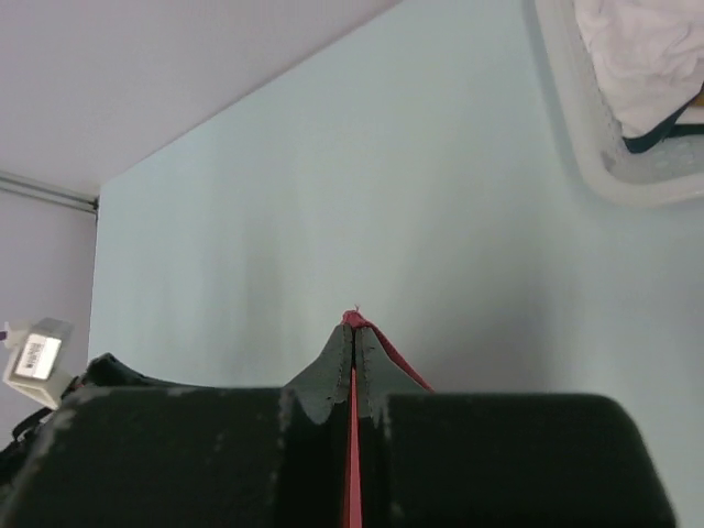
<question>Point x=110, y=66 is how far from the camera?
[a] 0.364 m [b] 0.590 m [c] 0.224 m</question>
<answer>b</answer>
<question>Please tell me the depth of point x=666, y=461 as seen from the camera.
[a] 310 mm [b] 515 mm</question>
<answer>a</answer>
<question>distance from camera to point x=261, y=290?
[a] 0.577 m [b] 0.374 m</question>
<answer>a</answer>
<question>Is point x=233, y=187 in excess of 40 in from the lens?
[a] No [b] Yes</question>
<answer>a</answer>
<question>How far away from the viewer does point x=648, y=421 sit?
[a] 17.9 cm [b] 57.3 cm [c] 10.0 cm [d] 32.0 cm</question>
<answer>d</answer>
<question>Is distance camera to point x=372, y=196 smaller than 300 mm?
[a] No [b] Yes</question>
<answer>a</answer>
